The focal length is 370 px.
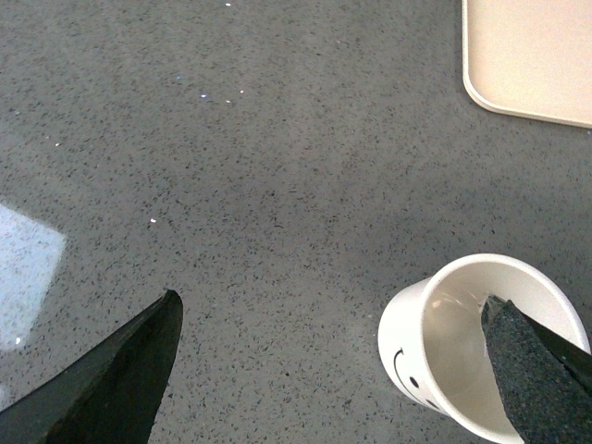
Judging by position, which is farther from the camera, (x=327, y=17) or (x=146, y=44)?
(x=327, y=17)

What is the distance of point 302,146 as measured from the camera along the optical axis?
31.1cm

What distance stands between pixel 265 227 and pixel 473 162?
7.45 inches

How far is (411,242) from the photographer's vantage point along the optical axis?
29.1 cm

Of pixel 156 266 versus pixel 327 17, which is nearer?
pixel 156 266

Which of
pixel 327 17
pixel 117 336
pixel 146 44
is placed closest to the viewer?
pixel 117 336

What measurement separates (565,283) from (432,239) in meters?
0.11

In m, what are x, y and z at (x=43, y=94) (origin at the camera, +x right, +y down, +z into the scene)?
(-0.214, -0.112, 0.309)

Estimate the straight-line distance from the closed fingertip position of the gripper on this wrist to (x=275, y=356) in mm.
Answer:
172

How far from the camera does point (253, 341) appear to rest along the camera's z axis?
260 mm

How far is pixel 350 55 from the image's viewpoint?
1.140ft

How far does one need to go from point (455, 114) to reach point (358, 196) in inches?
5.01

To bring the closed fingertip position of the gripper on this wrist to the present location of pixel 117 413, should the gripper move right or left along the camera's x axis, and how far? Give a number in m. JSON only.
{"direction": "left", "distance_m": 0.044}

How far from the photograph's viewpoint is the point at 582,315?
0.939ft

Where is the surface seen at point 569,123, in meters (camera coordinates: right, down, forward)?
(0.252, -0.095, 0.336)

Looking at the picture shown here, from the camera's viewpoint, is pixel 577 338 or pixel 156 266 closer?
pixel 577 338

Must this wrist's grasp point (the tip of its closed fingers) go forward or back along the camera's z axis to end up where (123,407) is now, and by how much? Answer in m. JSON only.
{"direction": "back", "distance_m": 0.028}

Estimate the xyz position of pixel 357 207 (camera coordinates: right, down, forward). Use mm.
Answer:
(50, -16, 297)

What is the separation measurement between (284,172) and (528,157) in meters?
0.22

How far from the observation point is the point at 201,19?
0.35 metres

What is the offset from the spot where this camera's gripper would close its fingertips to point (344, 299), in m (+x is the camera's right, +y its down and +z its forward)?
(0.027, 0.032, 0.172)

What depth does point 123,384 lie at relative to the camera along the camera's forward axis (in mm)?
73

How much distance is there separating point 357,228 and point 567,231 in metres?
0.18

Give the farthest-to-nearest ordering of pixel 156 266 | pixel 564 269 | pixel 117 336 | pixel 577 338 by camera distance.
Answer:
pixel 564 269
pixel 156 266
pixel 577 338
pixel 117 336

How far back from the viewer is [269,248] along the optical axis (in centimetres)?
28.1

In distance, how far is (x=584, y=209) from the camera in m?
0.31

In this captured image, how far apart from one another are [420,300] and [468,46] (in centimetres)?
28.9
